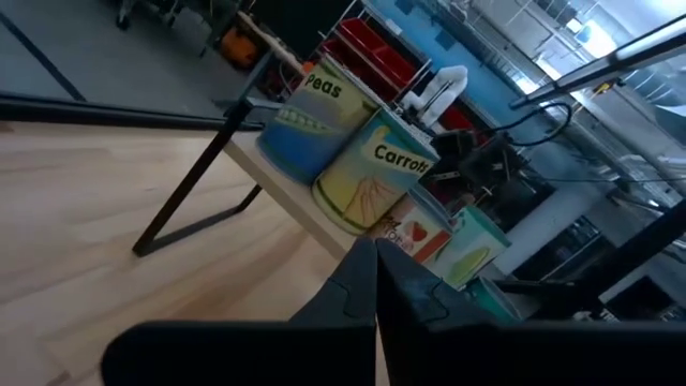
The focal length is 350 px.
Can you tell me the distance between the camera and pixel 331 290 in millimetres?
70

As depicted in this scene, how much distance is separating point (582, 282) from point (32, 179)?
823 millimetres

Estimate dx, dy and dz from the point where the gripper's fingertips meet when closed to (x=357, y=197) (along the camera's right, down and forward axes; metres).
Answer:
(0.000, -0.018, 0.179)

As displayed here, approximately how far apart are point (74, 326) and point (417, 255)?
0.878ft

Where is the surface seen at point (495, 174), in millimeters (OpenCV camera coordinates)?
(250, -37, 575)

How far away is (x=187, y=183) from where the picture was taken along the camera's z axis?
293mm

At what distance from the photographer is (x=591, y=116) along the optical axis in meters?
3.621

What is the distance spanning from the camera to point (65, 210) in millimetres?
300

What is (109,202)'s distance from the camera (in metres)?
0.343

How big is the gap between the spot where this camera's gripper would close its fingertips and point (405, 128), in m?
0.190

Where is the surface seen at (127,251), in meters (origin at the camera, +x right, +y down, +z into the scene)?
(-0.199, 0.050, 0.314)

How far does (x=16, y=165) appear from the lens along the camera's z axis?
301mm

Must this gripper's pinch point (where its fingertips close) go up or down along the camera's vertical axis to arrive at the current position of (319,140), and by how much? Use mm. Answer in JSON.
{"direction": "up", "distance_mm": 65}

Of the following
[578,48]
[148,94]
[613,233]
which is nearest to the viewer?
[148,94]

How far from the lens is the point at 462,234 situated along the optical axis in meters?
0.364

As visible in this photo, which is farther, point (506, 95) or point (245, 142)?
point (506, 95)

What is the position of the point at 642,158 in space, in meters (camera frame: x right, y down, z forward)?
(2.981, -0.385, 3.440)

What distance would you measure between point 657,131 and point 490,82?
1.624m

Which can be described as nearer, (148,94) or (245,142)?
(245,142)

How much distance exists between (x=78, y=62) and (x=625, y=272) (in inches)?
108.72

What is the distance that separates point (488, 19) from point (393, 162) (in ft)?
13.283

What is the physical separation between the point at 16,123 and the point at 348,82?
0.328 m

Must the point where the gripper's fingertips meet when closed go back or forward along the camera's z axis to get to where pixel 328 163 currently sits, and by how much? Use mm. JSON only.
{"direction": "forward", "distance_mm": 198}

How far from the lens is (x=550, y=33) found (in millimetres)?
3342

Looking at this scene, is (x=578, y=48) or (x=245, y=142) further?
(x=578, y=48)

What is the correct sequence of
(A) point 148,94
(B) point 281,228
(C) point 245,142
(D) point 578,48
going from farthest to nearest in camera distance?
(D) point 578,48, (A) point 148,94, (B) point 281,228, (C) point 245,142

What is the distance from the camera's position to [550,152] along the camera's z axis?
382.7cm
